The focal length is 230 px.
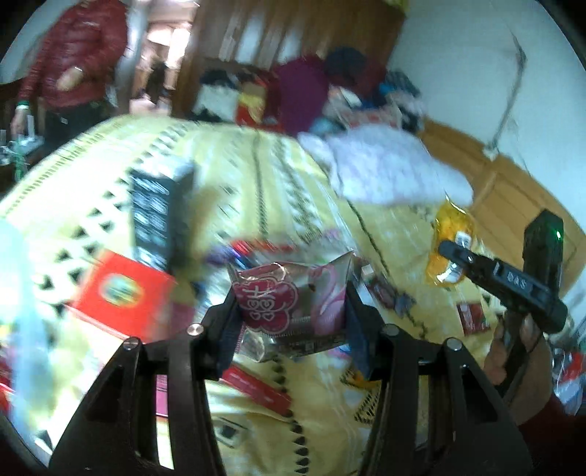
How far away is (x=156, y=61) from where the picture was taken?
94.87 inches

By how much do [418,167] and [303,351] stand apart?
987 mm

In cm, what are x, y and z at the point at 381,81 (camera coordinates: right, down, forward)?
(75.5, -123.4, 142.3)

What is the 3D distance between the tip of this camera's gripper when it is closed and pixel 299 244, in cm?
40.8

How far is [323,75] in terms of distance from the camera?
1.421 meters

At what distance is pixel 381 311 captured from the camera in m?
0.430

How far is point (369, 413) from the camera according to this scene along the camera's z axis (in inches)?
9.52

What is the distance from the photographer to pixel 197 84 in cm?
151.8

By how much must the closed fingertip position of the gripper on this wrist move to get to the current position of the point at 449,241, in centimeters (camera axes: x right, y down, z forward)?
(17.9, -2.5, 7.5)

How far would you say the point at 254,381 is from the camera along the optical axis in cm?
25.5

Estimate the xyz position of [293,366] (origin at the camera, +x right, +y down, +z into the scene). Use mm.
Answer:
(6, 202, 295)

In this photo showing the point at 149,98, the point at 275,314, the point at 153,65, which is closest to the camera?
the point at 275,314

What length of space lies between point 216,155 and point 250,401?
0.782 m

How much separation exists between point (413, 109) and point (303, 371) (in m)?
1.729

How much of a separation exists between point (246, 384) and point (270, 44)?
2.189m

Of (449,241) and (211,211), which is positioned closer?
(449,241)

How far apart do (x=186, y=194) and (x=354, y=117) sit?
4.440 ft

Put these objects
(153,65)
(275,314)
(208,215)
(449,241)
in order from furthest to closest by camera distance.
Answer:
(153,65), (208,215), (449,241), (275,314)

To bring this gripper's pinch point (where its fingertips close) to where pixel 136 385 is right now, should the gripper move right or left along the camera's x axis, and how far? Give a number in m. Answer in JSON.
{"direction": "left", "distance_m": 0.052}

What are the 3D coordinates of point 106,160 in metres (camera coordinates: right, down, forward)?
(-0.569, -0.223, 0.498)

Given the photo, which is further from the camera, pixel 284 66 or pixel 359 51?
pixel 359 51

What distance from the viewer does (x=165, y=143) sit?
735 mm

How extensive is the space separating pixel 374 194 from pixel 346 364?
0.668 meters

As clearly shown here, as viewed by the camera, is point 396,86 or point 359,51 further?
point 359,51

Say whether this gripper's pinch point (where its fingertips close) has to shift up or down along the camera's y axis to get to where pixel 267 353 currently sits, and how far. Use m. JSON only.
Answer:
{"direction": "down", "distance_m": 0.028}

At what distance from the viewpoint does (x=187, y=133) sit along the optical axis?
2.892ft

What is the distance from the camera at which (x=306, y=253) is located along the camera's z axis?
1.418ft
